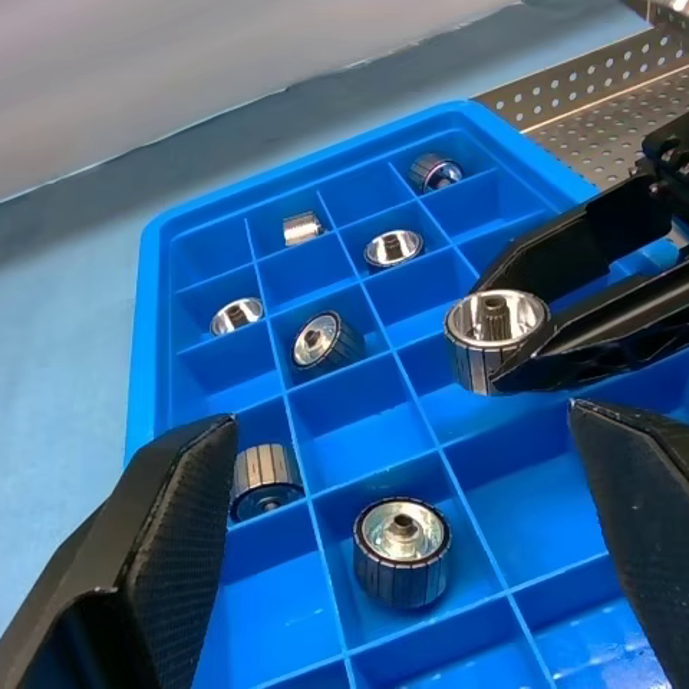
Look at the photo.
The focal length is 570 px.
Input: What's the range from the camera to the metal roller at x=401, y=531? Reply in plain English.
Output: The metal roller at x=401, y=531 has a depth from the camera of 20.0 cm.
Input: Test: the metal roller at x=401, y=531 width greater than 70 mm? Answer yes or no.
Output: No.
